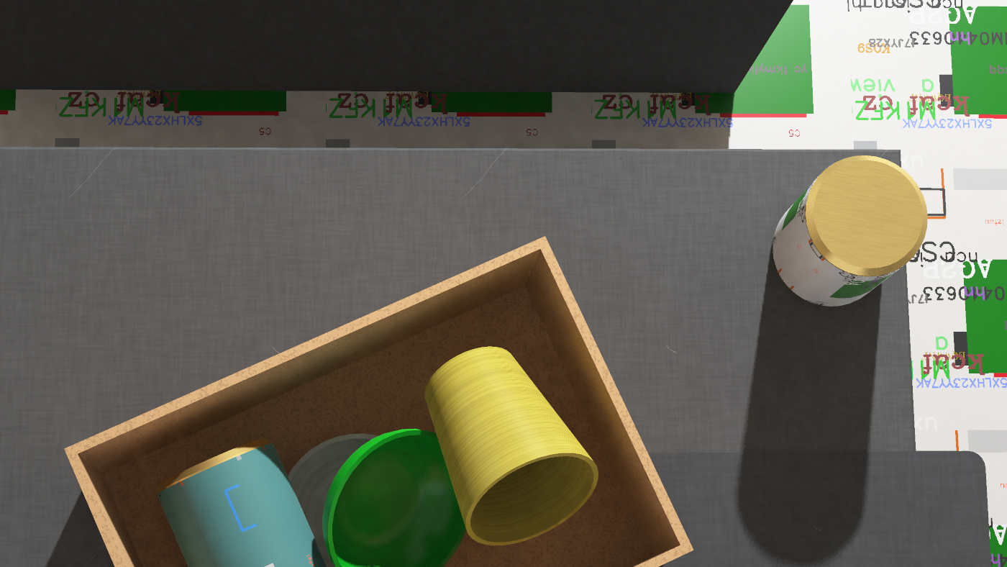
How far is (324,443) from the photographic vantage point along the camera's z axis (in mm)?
1273

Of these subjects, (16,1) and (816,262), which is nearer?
(816,262)

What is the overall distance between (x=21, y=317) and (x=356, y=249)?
214 millimetres

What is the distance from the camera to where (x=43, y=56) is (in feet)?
6.16

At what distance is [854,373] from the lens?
1.33m

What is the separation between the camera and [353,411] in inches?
51.34

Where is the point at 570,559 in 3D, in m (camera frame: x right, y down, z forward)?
(0.041, 0.172, 1.296)

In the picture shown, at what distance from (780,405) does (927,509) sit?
0.11m

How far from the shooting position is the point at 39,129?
1975 mm

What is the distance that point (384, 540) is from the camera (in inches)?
49.51

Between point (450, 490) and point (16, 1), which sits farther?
point (16, 1)

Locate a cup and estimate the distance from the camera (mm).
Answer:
(500,440), 1162 mm

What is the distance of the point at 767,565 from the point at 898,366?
15.5cm

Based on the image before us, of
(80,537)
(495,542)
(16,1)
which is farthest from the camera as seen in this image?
(16,1)

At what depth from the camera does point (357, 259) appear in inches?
52.20

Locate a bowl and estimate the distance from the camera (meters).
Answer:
[393,505], 1.256 meters

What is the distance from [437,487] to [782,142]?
2.822 ft

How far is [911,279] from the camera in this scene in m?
2.00

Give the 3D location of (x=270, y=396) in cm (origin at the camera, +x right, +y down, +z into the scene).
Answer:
(-14.5, 7.0, 129.1)
